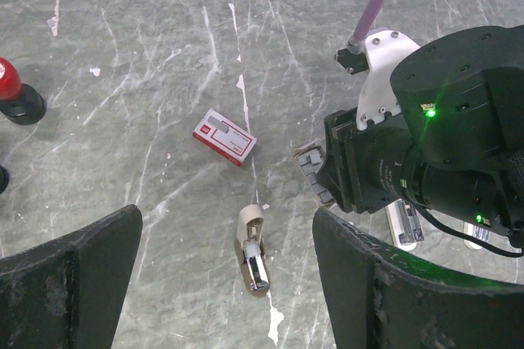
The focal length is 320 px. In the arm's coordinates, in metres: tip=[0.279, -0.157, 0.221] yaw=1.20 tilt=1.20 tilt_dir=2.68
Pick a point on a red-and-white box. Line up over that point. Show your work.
Red-and-white box: pixel (219, 134)
Where the gripper would land: (189, 246)
Error right in the picture ≈ 0.025 m
Error up in the picture ≈ 0.130 m
Picture right, in the arm's axes = (cos(yaw), sin(yaw)) = (cos(1.20), sin(1.20)) = (0.362, 0.932)
Picture up, in the arm's axes = (-sin(yaw), cos(yaw)) = (-0.932, 0.362)
Move = error right × picture right + error up × picture up = 0.025 × (0.362, 0.932) + 0.130 × (-0.932, 0.362) = (-0.112, 0.070) m
New position = tip + move = (0.279, -0.157) + (-0.112, 0.070) = (0.167, -0.087) m
Length of the move = √((-0.112)² + 0.070²) = 0.132 m
Lined up before moving (within 0.02 m)? 0.132 ≥ 0.02, so no
